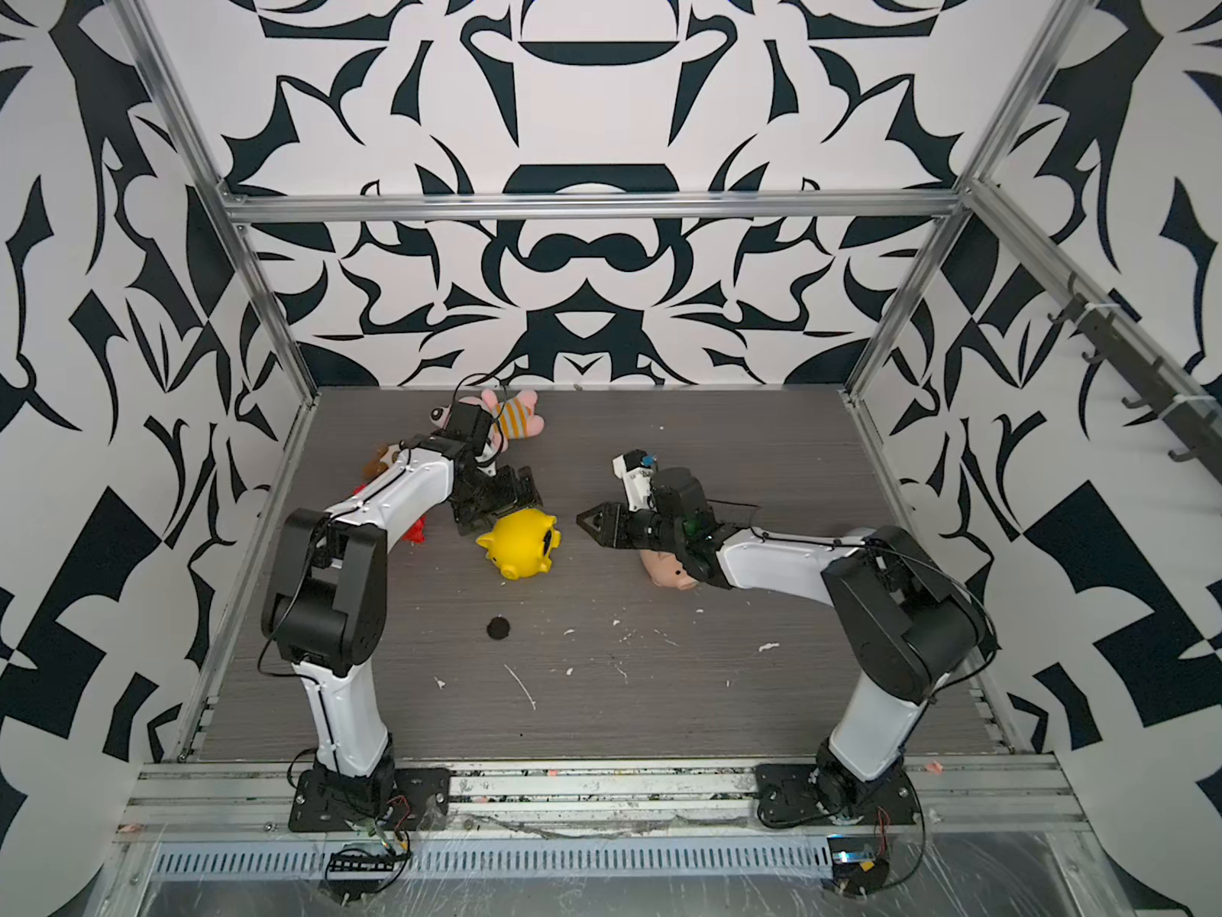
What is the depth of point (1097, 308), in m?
0.695
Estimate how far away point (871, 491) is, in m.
1.085
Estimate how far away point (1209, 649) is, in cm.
59.7
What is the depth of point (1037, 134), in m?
0.817
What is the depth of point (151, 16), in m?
0.760
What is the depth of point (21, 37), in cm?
60.7
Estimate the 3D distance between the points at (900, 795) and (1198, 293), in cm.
67.2
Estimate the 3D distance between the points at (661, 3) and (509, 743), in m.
1.008
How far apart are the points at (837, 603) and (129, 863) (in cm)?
88.5
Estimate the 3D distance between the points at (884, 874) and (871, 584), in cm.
47.4
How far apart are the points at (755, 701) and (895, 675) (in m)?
0.384
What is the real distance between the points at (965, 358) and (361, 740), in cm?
105.0
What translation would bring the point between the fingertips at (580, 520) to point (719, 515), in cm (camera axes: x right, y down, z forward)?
17.5, -2.7, -16.2
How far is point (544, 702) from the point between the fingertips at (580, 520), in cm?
27.1
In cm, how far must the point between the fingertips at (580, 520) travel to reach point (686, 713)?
31.6
